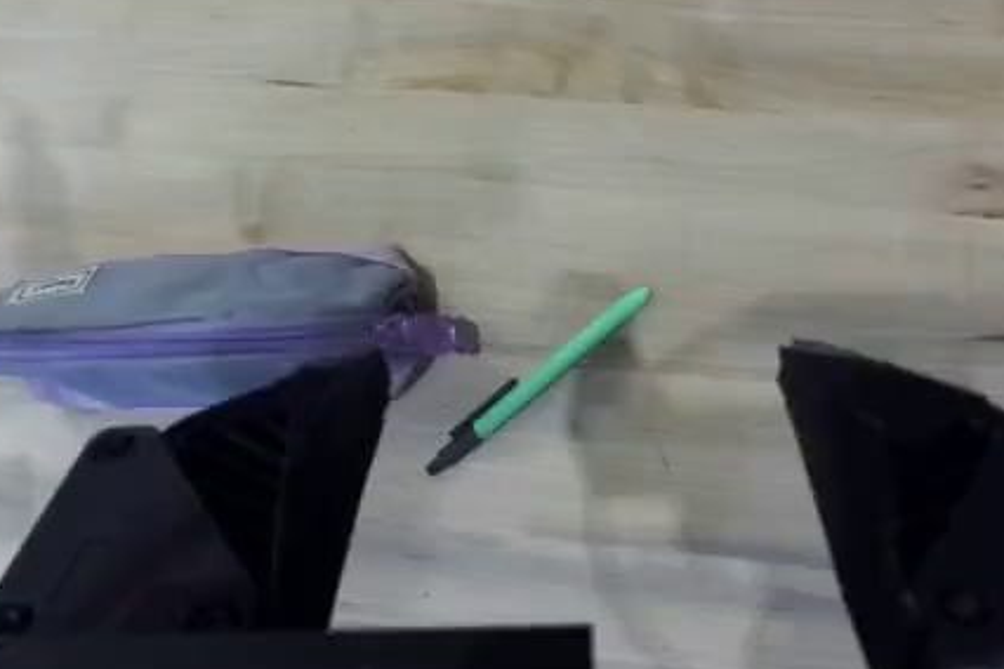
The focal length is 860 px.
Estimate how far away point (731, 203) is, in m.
0.437
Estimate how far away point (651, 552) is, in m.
0.431
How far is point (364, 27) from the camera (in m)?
0.468
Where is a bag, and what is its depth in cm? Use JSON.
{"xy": [192, 328], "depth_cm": 36.2}
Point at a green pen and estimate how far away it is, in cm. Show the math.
Position in the image: (538, 382)
Opposite edges: (427, 471), (645, 287)
Span in the image = √((645 - 427)² + (471 - 287)²) = 285 px
Actual span ≈ 14.6 cm
Depth = focal length · actual span / span in the image = 860 · 14.6 / 285 = 44.1 cm
